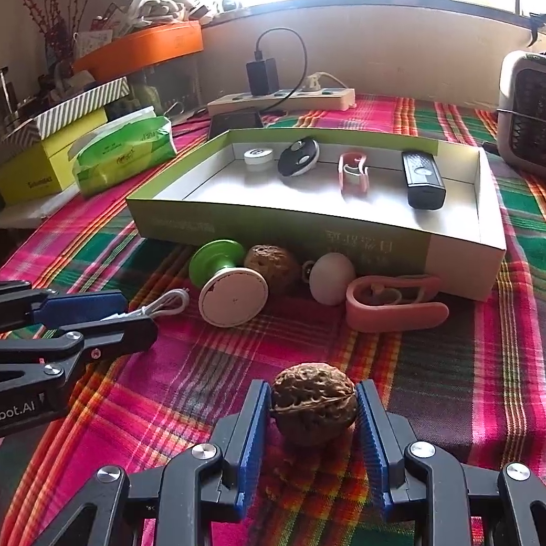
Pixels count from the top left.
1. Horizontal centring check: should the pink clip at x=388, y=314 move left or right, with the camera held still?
Left
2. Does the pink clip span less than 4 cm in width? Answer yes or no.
Yes
